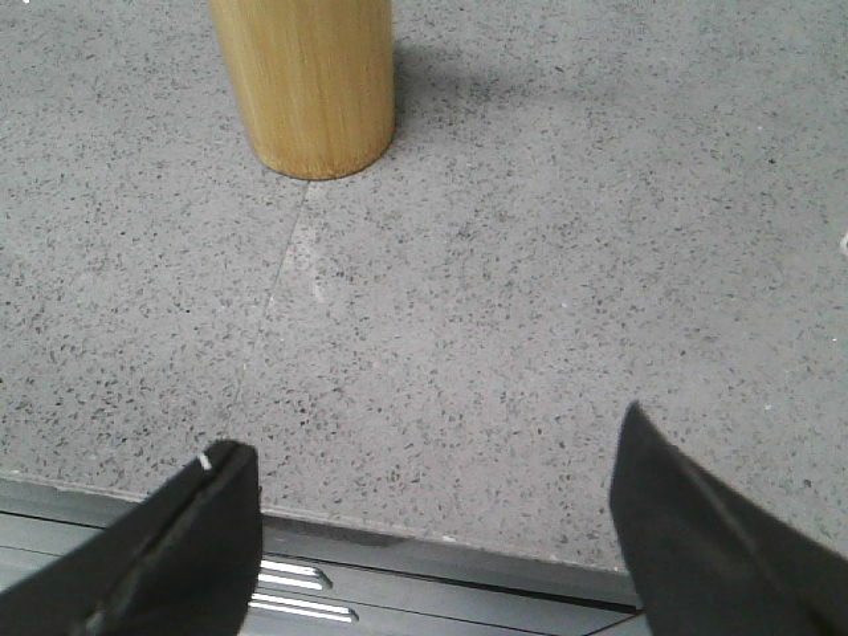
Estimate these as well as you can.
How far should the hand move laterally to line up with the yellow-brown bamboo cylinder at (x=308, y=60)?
left 5.2 cm
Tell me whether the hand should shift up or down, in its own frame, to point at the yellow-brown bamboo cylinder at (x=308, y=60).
up
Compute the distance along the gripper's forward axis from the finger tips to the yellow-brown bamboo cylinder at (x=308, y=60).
19.7 cm
